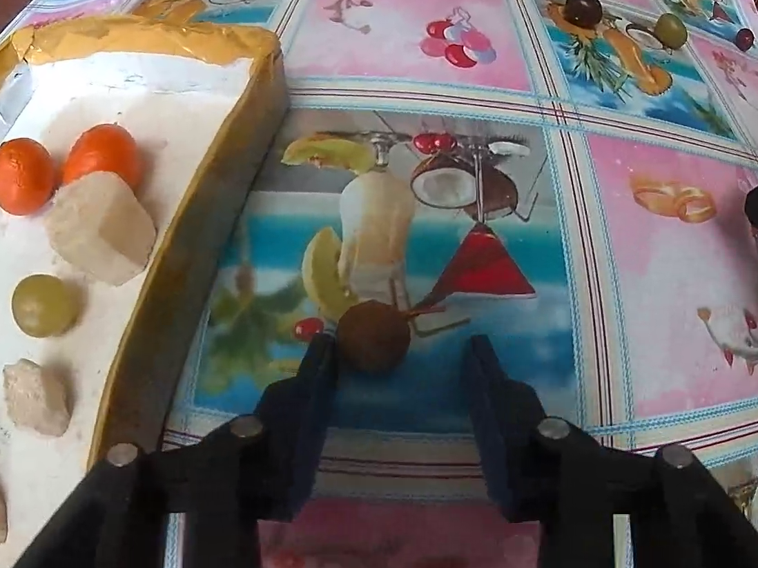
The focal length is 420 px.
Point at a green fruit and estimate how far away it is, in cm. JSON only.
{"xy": [44, 304], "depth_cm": 10.7}
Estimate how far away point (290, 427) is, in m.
0.08
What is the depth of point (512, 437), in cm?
7.6
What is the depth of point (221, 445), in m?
0.07
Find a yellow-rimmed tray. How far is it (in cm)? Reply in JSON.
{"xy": [143, 37], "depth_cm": 15.4}
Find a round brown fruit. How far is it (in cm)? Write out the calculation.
Position in the image: (374, 339)
Opposite edges: (336, 328), (408, 347)
Size in the image = √((408 − 336)² + (347 − 328)²) = 74 px
Actual size ≈ 2.1 cm
Distance from the camera = focal length × actual size ÷ size in the image = 420 × 2.1 ÷ 74 = 11.9 cm
